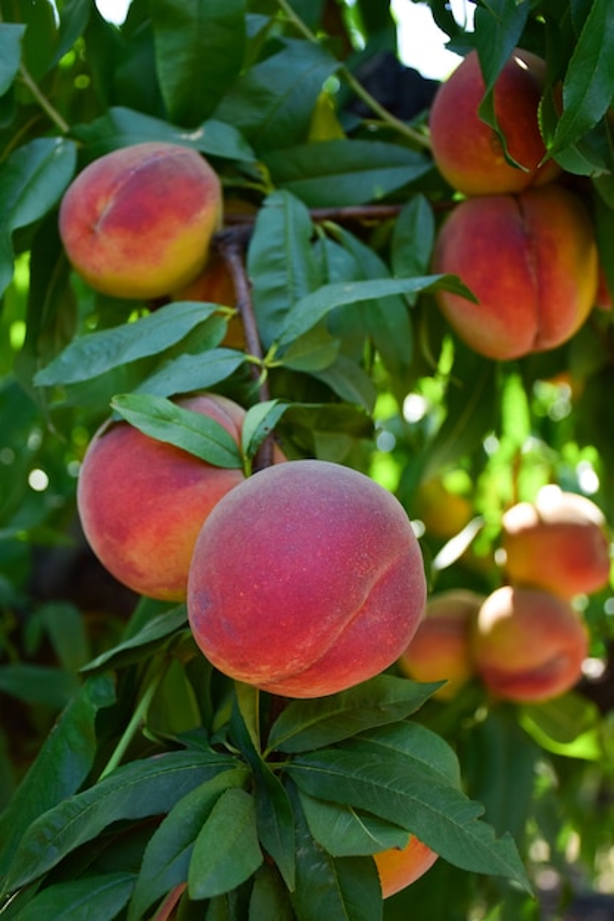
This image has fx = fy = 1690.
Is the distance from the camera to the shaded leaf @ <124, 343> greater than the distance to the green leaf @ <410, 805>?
yes
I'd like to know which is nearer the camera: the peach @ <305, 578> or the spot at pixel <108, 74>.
the peach @ <305, 578>
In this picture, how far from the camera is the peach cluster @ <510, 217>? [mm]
739 mm
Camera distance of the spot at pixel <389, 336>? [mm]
743 mm
